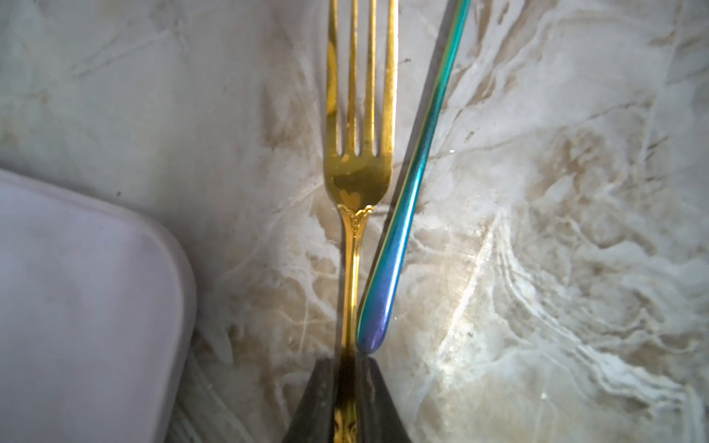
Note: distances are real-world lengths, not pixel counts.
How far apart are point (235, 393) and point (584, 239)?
0.473 ft

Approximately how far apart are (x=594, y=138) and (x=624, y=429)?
10.2 cm

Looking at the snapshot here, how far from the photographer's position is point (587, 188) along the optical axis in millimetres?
95

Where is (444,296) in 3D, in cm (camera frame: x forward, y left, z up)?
(9.5, -3.6, -2.5)

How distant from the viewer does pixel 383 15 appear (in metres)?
0.100

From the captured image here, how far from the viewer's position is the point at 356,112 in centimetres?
9.8

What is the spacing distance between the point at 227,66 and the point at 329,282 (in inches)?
3.60

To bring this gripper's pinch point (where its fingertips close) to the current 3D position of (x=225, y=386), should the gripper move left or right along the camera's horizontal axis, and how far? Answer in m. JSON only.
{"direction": "left", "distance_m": 0.048}

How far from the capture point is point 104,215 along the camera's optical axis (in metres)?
0.097

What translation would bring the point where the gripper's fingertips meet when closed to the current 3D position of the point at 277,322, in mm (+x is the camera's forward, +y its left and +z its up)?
(0, 29, 16)

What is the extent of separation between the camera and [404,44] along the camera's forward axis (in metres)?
0.100

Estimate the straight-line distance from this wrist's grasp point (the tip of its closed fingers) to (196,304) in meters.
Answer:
0.064

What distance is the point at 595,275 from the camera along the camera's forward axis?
94 mm

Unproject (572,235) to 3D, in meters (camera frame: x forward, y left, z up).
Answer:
(0.095, -0.084, -0.003)

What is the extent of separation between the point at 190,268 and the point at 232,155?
0.146ft

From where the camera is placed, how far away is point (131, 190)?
99 millimetres

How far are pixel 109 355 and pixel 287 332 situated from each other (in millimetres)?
68

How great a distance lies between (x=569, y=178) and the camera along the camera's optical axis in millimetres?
96

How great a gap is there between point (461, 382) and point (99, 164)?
0.163m

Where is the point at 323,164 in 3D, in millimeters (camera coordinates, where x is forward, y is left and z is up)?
(98, 11, 23)

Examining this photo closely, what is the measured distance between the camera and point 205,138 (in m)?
0.099
